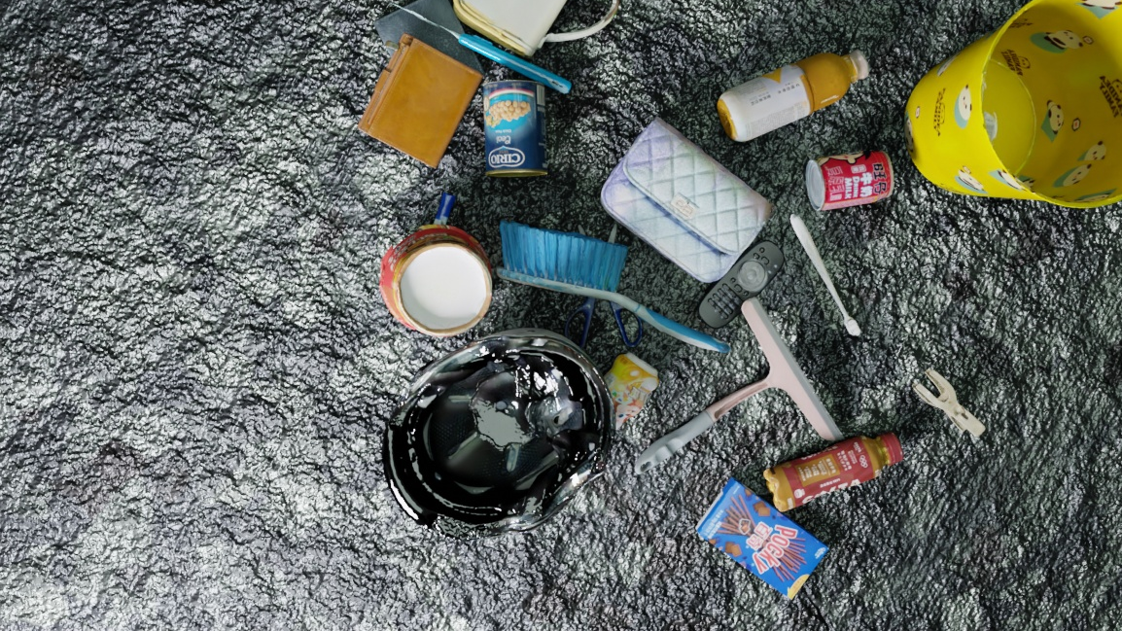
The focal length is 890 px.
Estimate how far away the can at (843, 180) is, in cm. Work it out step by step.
Edge pixels: (806, 186), (892, 173)
Real size ≈ 11.0 cm
Size in the image = sqrt((892 - 806)^2 + (186 - 173)^2) = 87 px
Distance from the camera = focal length * real size / size in the image = 890 * 11.0 / 87 = 112.5 cm
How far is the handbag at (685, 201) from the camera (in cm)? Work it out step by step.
Edge pixels: (623, 157), (745, 250)
Real size ≈ 19.0 cm
Size in the image = sqrt((745 - 623)^2 + (250 - 157)^2) = 153 px
Distance from the camera = focal length * real size / size in the image = 890 * 19.0 / 153 = 110.5 cm
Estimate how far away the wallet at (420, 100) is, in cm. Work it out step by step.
Edge pixels: (441, 52), (392, 147)
Real size ≈ 12.9 cm
Size in the image = sqrt((441 - 392)^2 + (147 - 52)^2) = 107 px
Distance from the camera = focal length * real size / size in the image = 890 * 12.9 / 107 = 107.3 cm
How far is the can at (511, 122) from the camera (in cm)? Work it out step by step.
Edge pixels: (513, 79), (516, 176)
Real size ≈ 11.8 cm
Size in the image = sqrt((516 - 513)^2 + (176 - 79)^2) = 97 px
Distance from the camera = focal length * real size / size in the image = 890 * 11.8 / 97 = 108.3 cm
